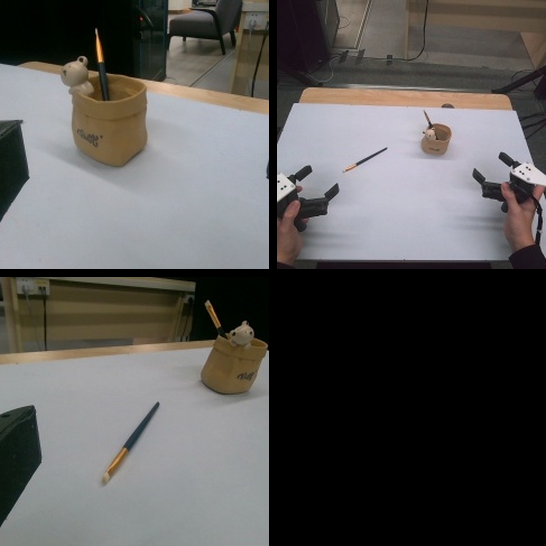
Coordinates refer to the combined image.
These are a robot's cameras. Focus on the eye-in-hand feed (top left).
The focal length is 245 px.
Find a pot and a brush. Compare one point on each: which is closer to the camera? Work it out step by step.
Pot: at (110, 126), depth: about 23.3 cm
Brush: at (101, 53), depth: about 27.7 cm
Comparison: 23.3 < 27.7
Closer to the camera: pot
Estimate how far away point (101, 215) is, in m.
0.207
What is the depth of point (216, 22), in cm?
300.8
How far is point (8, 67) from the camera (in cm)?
59.2
